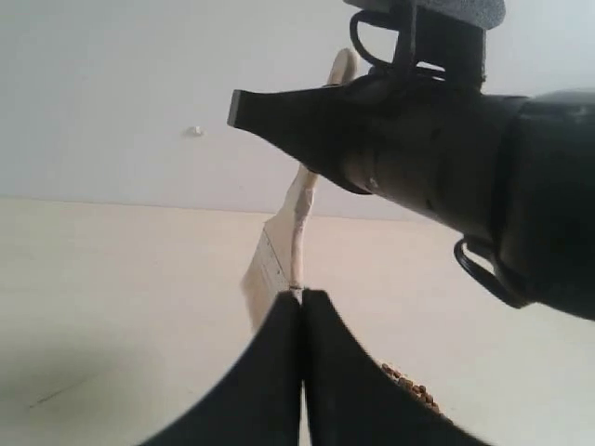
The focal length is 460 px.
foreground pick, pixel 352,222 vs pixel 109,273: pixel 109,273
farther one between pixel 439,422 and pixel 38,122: pixel 38,122
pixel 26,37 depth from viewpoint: 56.8 centimetres
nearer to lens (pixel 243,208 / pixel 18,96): pixel 18,96
